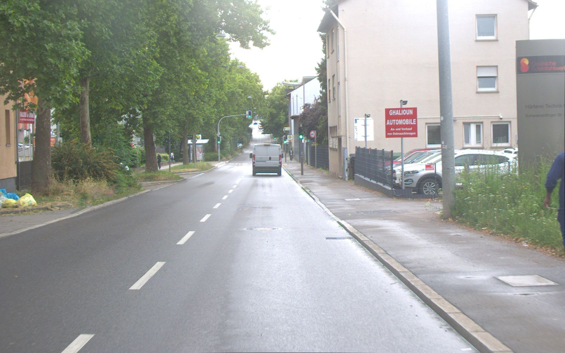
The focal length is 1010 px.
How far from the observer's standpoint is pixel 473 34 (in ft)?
181

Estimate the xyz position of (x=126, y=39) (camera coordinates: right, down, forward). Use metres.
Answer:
(-5.55, -4.77, 36.38)

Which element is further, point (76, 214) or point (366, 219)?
point (76, 214)

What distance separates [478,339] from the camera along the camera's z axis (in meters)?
8.15

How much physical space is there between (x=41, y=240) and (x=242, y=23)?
42859 millimetres

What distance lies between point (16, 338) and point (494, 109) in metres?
49.2

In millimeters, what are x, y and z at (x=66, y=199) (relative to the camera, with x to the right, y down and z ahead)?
(-6251, 765, 29409)

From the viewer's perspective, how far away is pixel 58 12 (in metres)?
25.4

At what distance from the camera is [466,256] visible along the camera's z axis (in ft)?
47.4

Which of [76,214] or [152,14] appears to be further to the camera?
[152,14]

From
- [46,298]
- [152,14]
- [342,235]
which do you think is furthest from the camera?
[152,14]

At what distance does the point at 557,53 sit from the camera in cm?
2194

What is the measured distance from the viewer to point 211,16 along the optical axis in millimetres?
57751

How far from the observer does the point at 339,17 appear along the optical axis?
5993 cm

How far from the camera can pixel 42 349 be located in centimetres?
808

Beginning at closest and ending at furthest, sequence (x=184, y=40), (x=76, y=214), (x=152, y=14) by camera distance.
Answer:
(x=76, y=214), (x=152, y=14), (x=184, y=40)

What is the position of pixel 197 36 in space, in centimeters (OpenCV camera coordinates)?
(-458, -750, 5581)

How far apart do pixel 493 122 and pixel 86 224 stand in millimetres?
37043

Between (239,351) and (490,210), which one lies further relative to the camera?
(490,210)

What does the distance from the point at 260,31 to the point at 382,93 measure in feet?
34.5

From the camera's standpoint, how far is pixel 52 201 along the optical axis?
94.2 ft

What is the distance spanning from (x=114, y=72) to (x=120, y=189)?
6361mm

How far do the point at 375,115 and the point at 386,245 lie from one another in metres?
31.8
